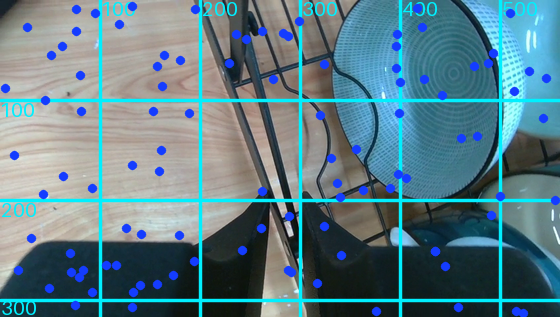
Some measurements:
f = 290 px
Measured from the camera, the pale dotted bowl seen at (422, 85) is 17.1 cm away.
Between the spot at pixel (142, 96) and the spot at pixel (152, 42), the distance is 3.7 cm.
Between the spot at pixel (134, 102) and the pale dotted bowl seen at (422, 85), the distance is 18.4 cm.
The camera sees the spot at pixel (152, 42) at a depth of 18.8 cm.
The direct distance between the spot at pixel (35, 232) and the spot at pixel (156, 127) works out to 10.1 cm.
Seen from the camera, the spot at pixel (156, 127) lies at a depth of 19.0 cm.
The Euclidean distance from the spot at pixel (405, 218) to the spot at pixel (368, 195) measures 3.6 cm.
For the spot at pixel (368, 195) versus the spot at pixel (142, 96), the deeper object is the spot at pixel (368, 195).
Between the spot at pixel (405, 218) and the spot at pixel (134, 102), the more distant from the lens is the spot at pixel (405, 218).
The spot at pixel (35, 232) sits 18.1 cm from the camera.
